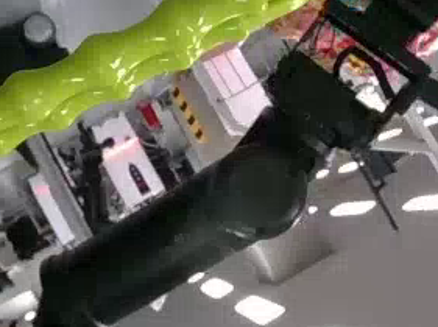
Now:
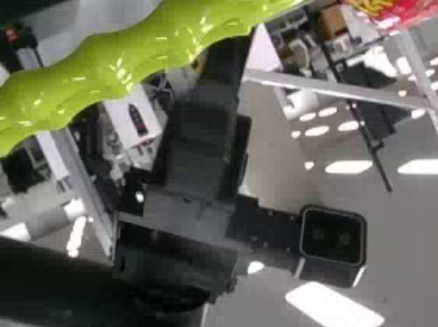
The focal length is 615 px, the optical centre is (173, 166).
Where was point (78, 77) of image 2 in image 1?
moved
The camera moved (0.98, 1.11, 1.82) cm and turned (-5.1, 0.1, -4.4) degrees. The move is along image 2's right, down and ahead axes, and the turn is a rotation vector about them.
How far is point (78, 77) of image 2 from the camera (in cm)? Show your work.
In image 1: it moved, so can't triangulate
Estimated depth ≈ 16.6 cm
